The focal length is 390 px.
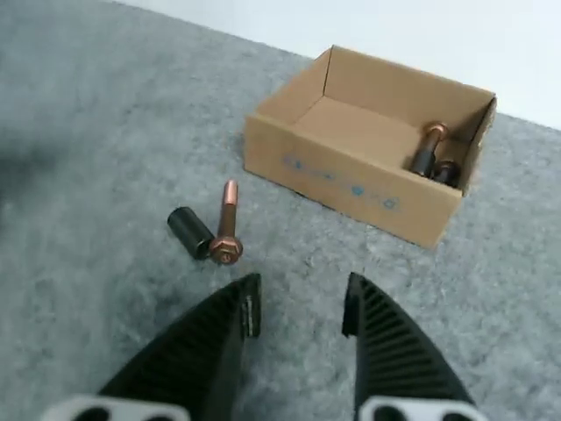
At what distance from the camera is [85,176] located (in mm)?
288

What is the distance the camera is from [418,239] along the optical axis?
26.6 centimetres

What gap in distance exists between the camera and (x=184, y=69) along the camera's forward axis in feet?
1.382

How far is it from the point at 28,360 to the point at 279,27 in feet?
1.376

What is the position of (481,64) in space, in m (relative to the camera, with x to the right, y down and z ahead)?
(0.191, -0.147, 0.398)

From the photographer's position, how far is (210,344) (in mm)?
92

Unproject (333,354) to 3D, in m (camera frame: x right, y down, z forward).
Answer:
(0.022, 0.075, 0.208)

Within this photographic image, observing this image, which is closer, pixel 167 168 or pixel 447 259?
pixel 447 259

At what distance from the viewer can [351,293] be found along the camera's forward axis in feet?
0.408

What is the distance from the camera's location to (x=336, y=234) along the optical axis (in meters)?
0.270

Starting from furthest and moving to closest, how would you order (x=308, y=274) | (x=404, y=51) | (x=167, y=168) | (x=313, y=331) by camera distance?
(x=404, y=51) > (x=167, y=168) > (x=308, y=274) > (x=313, y=331)

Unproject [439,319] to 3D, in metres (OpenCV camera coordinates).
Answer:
(0.085, 0.063, 0.229)

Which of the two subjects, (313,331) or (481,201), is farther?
(481,201)

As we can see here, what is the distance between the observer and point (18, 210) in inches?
10.20

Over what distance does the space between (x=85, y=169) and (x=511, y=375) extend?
0.305m

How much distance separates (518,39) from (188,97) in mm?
317

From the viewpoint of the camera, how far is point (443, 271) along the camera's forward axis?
25.5 centimetres

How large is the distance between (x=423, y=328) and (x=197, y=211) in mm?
162

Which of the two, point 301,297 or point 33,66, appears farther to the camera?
point 33,66

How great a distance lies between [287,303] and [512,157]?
259 mm

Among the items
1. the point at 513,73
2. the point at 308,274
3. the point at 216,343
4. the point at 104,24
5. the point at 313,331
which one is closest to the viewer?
the point at 216,343

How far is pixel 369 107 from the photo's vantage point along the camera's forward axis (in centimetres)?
38.7

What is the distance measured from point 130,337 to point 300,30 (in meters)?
0.388
